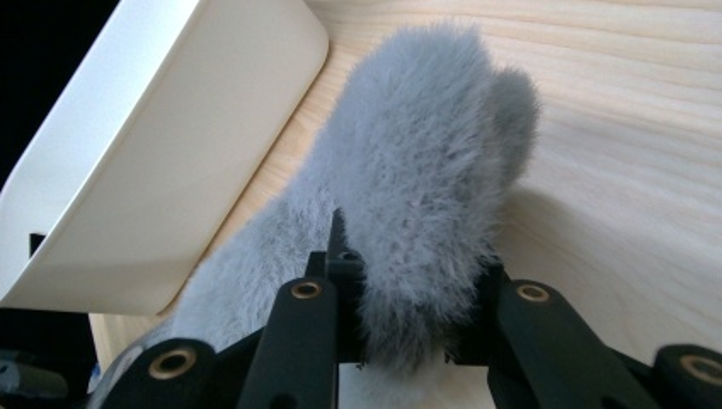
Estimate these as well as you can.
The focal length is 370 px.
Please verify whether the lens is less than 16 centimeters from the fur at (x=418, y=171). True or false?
true

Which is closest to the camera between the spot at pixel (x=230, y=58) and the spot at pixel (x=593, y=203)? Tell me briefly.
The spot at pixel (x=593, y=203) is closer.

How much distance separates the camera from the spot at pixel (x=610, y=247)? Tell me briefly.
13.0 centimeters or so.

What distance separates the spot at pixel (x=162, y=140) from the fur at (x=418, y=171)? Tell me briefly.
The distance is about 18.6 centimeters.

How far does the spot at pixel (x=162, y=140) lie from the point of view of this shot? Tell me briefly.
Close to 21.1 centimeters.

